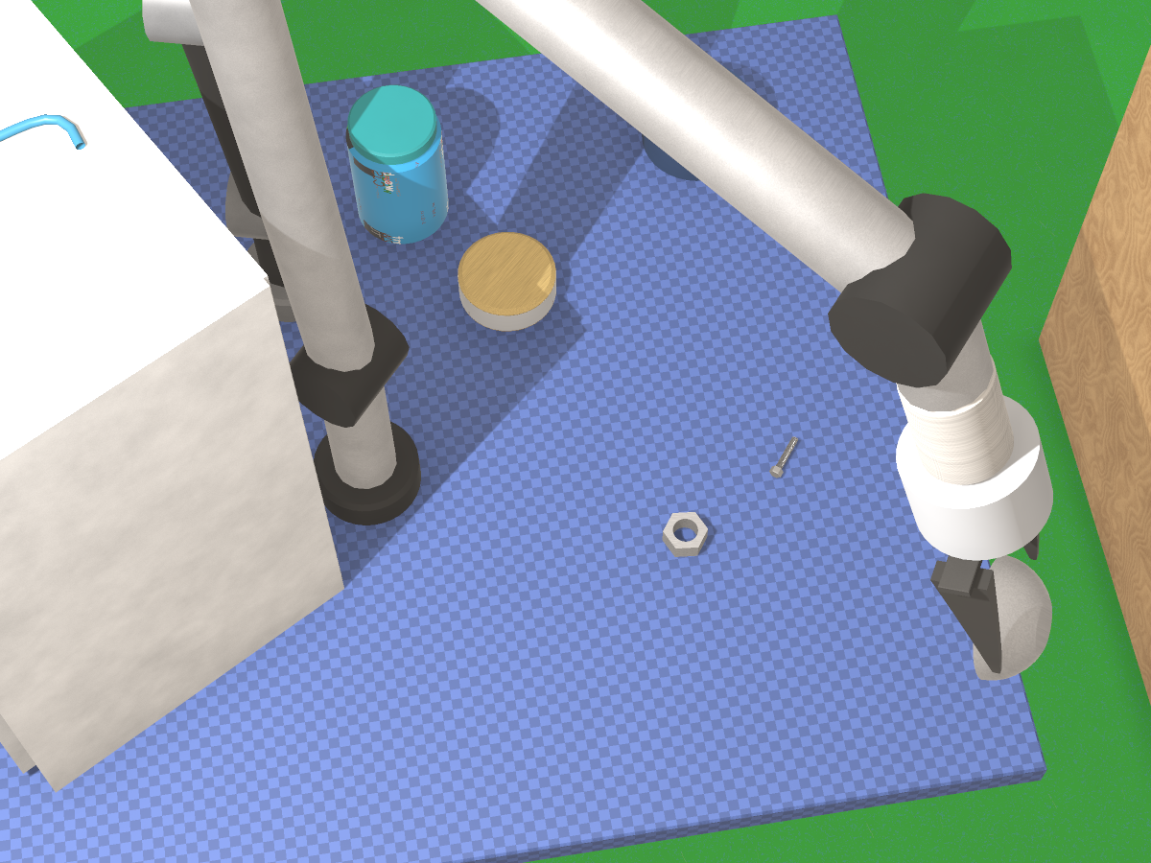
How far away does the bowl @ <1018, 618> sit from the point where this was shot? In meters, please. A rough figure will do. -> About 1.3 m.
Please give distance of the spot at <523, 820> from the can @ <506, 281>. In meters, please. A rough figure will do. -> About 0.5 m.
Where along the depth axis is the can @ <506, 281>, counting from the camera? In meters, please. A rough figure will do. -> About 1.8 m.
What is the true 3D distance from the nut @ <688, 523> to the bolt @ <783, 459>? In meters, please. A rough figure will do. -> About 0.1 m.
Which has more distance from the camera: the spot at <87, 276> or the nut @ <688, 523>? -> The nut @ <688, 523>.
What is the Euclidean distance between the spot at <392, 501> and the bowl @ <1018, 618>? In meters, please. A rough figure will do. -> About 0.6 m.
